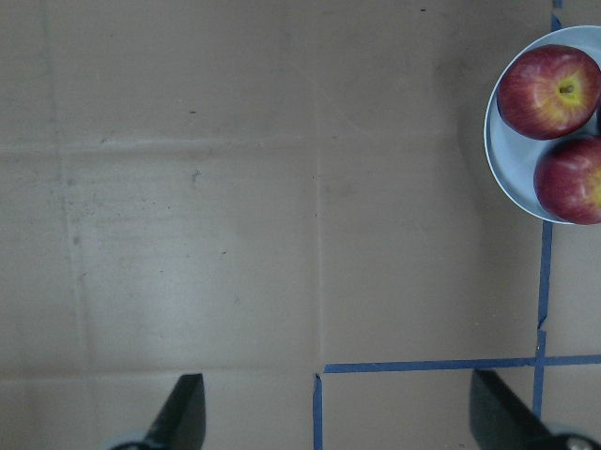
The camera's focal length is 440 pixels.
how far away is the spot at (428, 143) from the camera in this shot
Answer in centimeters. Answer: 42.4 centimeters from the camera.
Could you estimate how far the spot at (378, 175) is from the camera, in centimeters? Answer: That's 42.8 centimeters.
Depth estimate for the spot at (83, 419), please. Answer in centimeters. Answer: Estimated at 46.0 centimeters.
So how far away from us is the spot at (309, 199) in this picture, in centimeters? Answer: The spot at (309, 199) sits about 43.1 centimeters away.
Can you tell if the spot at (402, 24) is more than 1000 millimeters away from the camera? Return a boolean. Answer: false
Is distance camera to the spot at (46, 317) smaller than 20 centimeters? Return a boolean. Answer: false
